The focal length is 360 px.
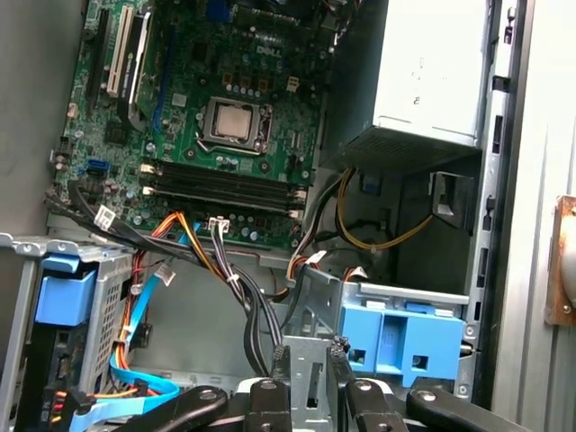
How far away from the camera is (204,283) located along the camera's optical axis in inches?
14.63

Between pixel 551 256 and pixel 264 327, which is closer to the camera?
pixel 264 327

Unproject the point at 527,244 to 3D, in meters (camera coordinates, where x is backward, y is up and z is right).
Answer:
(-0.431, -0.030, 0.294)

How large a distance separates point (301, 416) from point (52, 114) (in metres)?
0.33

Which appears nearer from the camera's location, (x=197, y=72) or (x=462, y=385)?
(x=462, y=385)

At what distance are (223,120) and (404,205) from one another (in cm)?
21.2

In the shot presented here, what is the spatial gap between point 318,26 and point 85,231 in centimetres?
30.9

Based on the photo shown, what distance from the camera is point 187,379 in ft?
1.16

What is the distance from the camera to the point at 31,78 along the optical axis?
0.922ft

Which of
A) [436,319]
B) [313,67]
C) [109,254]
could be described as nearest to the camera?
[436,319]

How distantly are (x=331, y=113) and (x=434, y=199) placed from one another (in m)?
0.16

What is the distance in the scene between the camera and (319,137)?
38.4cm

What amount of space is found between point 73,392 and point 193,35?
0.33 meters

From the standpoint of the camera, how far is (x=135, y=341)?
1.040 ft

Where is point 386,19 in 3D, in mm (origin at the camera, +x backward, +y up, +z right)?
(-242, 137, 68)

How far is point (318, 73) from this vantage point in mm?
380

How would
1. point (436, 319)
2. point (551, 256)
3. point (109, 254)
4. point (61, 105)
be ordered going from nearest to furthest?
point (436, 319), point (109, 254), point (61, 105), point (551, 256)

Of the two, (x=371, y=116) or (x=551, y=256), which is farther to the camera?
(x=551, y=256)

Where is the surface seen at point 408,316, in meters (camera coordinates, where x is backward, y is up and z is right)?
(-0.224, -0.061, 0.076)

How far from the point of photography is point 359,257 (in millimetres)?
391

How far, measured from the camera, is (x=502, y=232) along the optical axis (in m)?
0.23

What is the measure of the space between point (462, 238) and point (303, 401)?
0.530 feet

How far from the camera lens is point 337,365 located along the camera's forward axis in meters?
0.14
